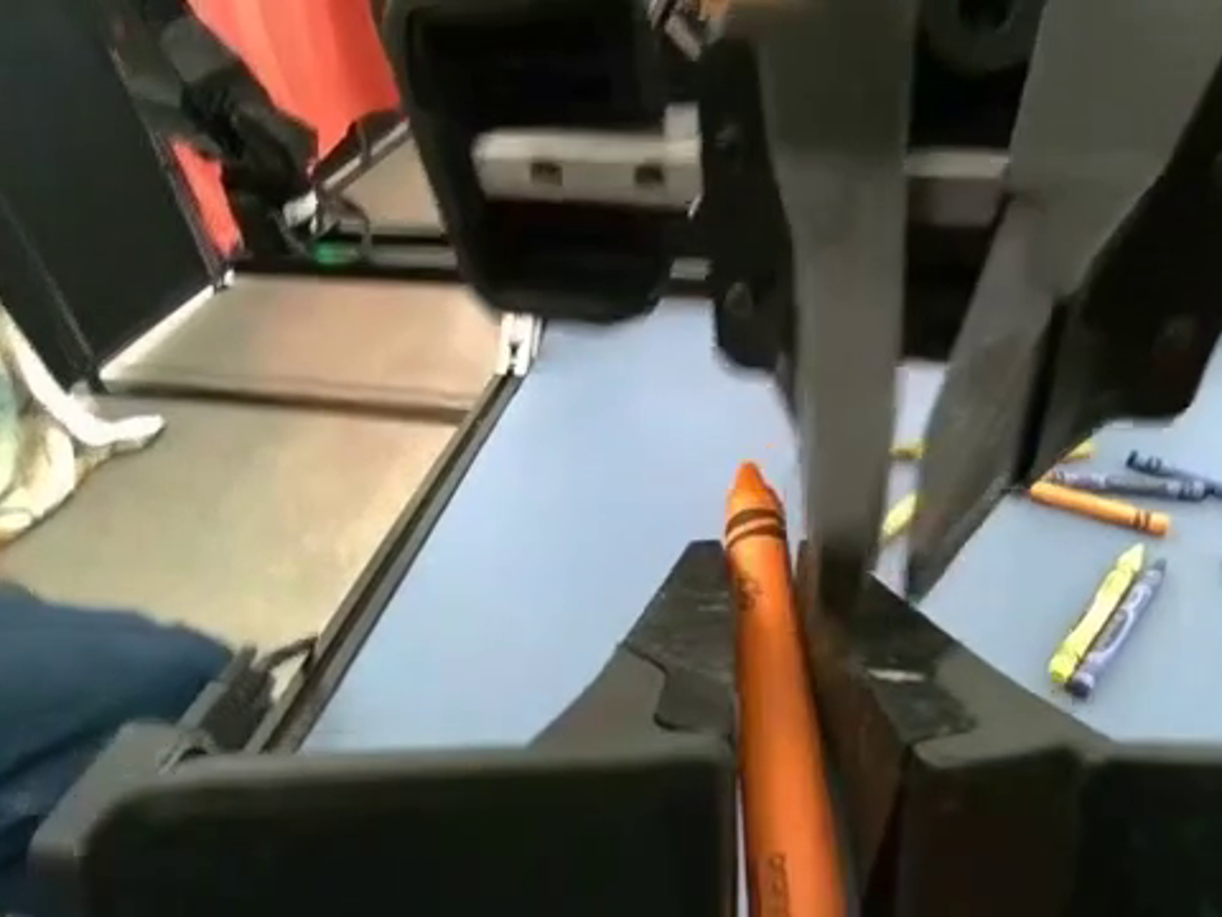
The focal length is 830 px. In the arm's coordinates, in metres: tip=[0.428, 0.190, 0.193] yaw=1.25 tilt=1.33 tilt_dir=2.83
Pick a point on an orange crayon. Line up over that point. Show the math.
Orange crayon: pixel (795, 869)
Spot straight below the gripper: below the image
Offset right in the image ≈ 0.000 m
Offset up in the image ≈ -0.040 m, after correcting for the viewing angle (in raw pixels, the point is above the landing spot)
Image right, in the arm's axes = (cos(yaw), sin(yaw)) = (cos(1.25), sin(1.25)) = (0.315, 0.949)
Image up, in the arm's axes = (-sin(yaw), cos(yaw)) = (-0.949, 0.315)
Move = offset right × image right + offset up × image up = 0.000 × (0.315, 0.949) + (-0.040) × (-0.949, 0.315) = (0.038, -0.013) m
Goal = tip + move = (0.428, 0.190) + (0.038, -0.013) = (0.466, 0.177) m
Length of the move = √(0.038² + (-0.013)²) = 0.040 m
Lined up before moving (within 0.02 m)? 0.040 ≥ 0.02, so no
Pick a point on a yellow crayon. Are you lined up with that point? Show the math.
Yellow crayon: pixel (1129, 564)
Spot straight below the gripper: below the image
Offset right in the image ≈ 0.179 m
Offset up in the image ≈ 0.191 m
Image right, in the arm's axes = (cos(yaw), sin(yaw)) = (cos(1.25), sin(1.25)) = (0.315, 0.949)
Image up, in the arm's axes = (-sin(yaw), cos(yaw)) = (-0.949, 0.315)
Move = offset right × image right + offset up × image up = 0.179 × (0.315, 0.949) + 0.191 × (-0.949, 0.315) = (-0.125, 0.230) m
Goal = tip + move = (0.428, 0.190) + (-0.125, 0.230) = (0.303, 0.420) m
Length of the move = √((-0.125)² + 0.230²) = 0.262 m
Lined up (within 0.02 m)? 0.262 ≥ 0.02, so no
